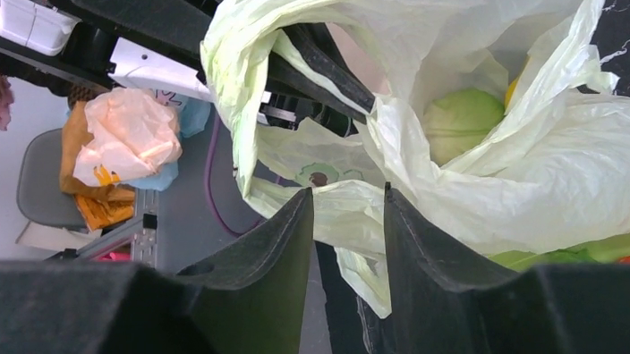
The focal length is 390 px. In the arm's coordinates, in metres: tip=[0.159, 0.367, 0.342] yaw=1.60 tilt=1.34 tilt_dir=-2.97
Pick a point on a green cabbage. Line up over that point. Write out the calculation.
Green cabbage: pixel (460, 120)
Where the gripper would land: (515, 270)
Offset right in the image ≈ -0.013 m
Offset up in the image ≈ 0.142 m
Image right, in the arm's axes = (cos(yaw), sin(yaw)) = (cos(1.60), sin(1.60)) = (-0.029, 1.000)
Image up, in the arm's axes = (-sin(yaw), cos(yaw)) = (-1.000, -0.029)
Move = offset right × image right + offset up × image up = -0.013 × (-0.029, 1.000) + 0.142 × (-1.000, -0.029) = (-0.142, -0.017) m
Goal = tip + move = (0.159, 0.367) + (-0.142, -0.017) = (0.017, 0.350) m
Length of the move = √((-0.142)² + (-0.017)²) = 0.143 m
Lined up already (within 0.02 m)? 0.143 ≥ 0.02, so no
